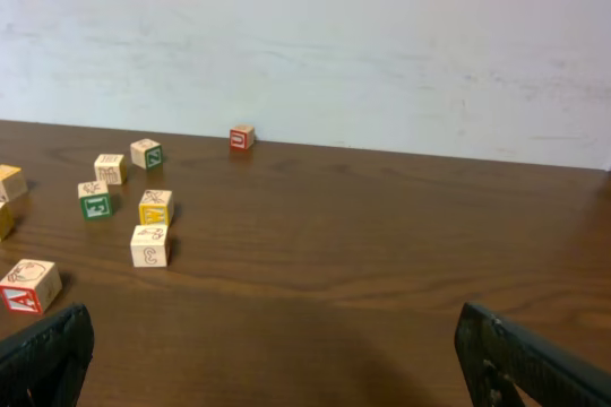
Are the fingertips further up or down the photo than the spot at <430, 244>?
Down.
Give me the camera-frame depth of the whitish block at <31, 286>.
10.8 inches.
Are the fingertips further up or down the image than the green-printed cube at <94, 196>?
Down.
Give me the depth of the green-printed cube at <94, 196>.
15.4 inches.
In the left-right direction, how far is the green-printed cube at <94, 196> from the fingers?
Left: 7.4 inches.
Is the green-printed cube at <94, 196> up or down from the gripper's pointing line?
Down.
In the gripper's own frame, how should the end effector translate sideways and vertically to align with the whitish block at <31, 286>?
Left: 7.1 inches, then down: 4.0 inches.
